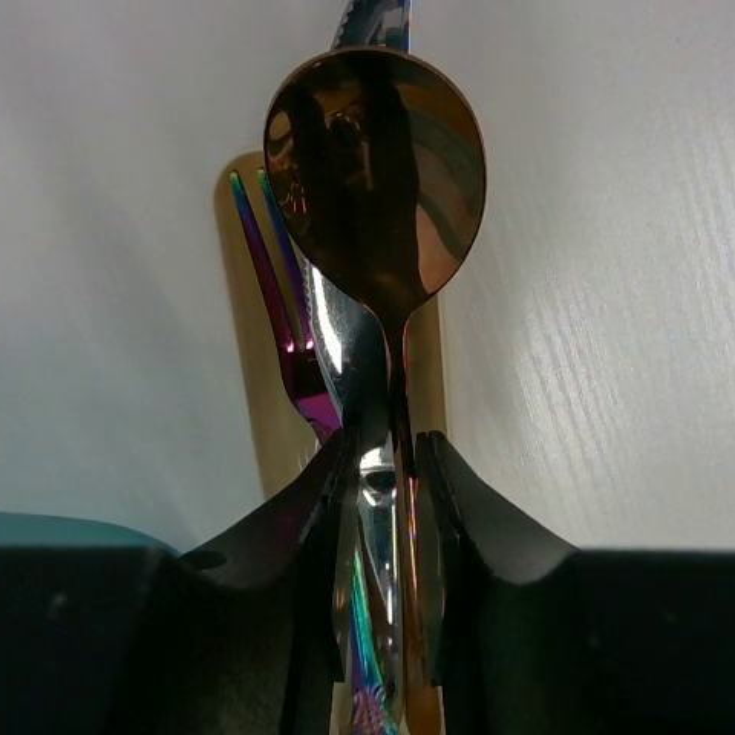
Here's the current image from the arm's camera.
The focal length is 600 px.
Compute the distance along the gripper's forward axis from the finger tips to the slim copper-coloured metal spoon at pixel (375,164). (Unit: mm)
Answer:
Approximately 9 millimeters.
